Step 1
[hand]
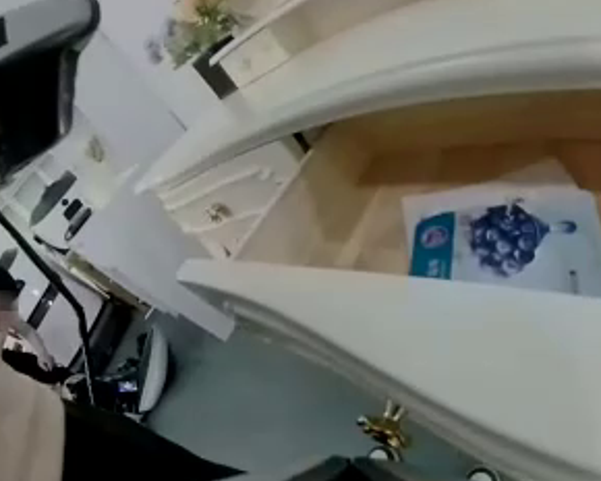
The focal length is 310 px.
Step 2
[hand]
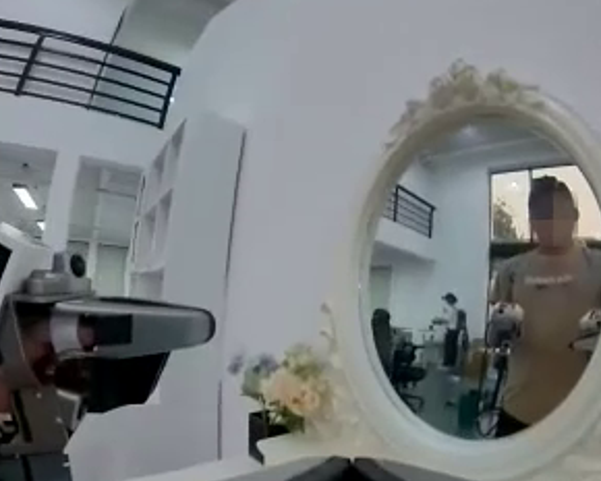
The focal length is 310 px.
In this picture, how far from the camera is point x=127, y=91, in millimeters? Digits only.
3410

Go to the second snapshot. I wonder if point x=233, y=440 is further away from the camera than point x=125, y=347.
yes

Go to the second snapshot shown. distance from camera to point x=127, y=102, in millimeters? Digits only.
3374

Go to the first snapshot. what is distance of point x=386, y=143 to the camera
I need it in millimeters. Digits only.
390

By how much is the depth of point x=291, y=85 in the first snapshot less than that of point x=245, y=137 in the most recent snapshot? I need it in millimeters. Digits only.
1023

